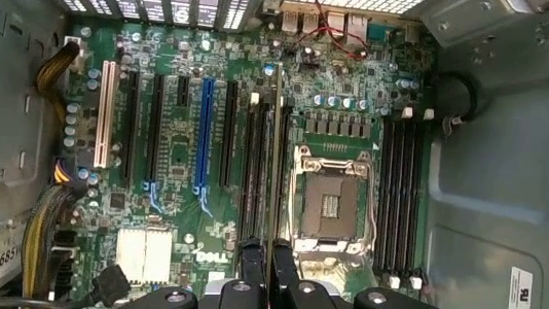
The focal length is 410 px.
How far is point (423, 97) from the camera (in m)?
0.368
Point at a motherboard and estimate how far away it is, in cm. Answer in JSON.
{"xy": [184, 138], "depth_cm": 34.4}
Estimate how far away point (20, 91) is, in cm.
26.3
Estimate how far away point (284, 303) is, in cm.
11.5
